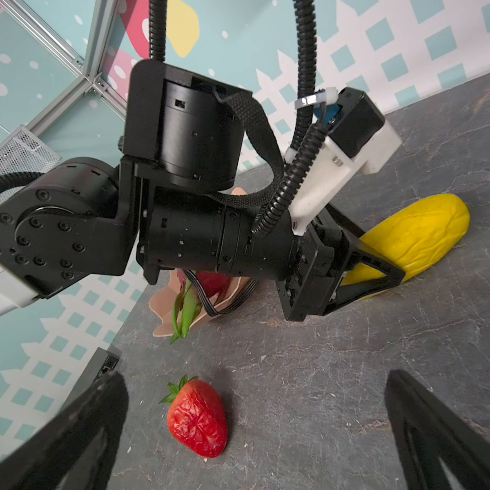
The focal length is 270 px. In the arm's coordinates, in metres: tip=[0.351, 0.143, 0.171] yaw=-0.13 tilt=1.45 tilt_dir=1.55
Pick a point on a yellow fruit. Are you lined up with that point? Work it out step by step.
Yellow fruit: pixel (414, 239)
Where the gripper would land if it went straight down: below the picture
Gap right in the picture ~ 0.074 m
Gap up in the picture ~ 0.126 m
Picture right, in the arm's axes = (cos(yaw), sin(yaw)) = (cos(-0.13), sin(-0.13)) = (0.992, -0.130)
Picture up, in the arm's axes = (-sin(yaw), cos(yaw)) = (0.130, 0.992)
Move = gap right * picture right + gap up * picture up = 0.074 * (0.992, -0.130) + 0.126 * (0.130, 0.992) = (0.090, 0.115) m
Goal = tip + move = (0.351, 0.143) + (0.090, 0.115) = (0.441, 0.258) m
Distance to move = sqrt(0.090**2 + 0.115**2) = 0.146 m
Lined up (within 0.02 m)? 0.146 >= 0.02, so no
